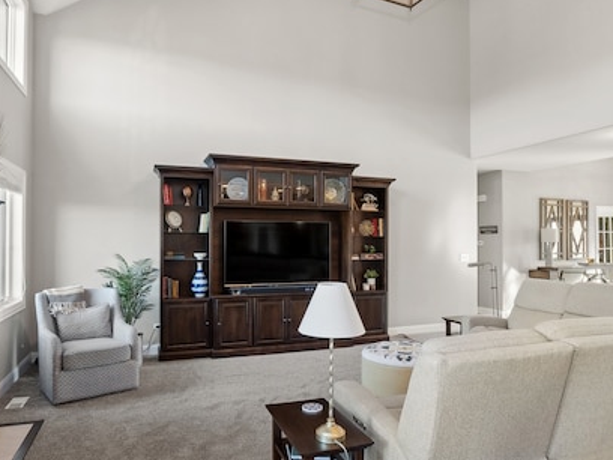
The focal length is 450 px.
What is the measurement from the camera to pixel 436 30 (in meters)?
7.16

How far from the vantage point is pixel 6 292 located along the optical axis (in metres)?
4.42

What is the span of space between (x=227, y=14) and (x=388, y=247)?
3.81 metres

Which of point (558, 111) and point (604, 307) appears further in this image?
point (558, 111)

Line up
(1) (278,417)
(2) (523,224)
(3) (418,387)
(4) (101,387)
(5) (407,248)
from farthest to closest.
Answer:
(2) (523,224), (5) (407,248), (4) (101,387), (1) (278,417), (3) (418,387)

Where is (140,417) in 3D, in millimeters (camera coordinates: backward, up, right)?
(-3388, -1434, -1278)

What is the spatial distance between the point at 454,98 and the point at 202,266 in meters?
4.75

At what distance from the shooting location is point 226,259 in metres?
5.39

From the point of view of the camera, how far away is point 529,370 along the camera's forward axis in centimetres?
182

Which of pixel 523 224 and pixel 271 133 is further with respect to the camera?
pixel 523 224

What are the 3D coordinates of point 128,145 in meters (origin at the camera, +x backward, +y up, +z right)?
(-5.33, 1.01, -2.13)

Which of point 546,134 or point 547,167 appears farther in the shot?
point 547,167

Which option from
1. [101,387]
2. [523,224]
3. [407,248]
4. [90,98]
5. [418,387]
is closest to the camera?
[418,387]

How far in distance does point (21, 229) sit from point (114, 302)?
1.26 metres

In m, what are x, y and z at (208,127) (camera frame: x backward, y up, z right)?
(-5.70, 1.30, -1.26)

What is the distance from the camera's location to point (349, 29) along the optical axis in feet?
21.6

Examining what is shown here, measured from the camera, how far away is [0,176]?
12.9ft

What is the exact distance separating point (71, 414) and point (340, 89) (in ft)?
16.9

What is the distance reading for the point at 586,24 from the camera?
570 centimetres

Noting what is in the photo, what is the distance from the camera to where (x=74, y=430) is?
3.12 m

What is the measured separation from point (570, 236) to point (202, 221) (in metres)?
7.36

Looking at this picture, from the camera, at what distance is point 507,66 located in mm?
6736

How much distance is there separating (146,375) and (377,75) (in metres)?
5.11
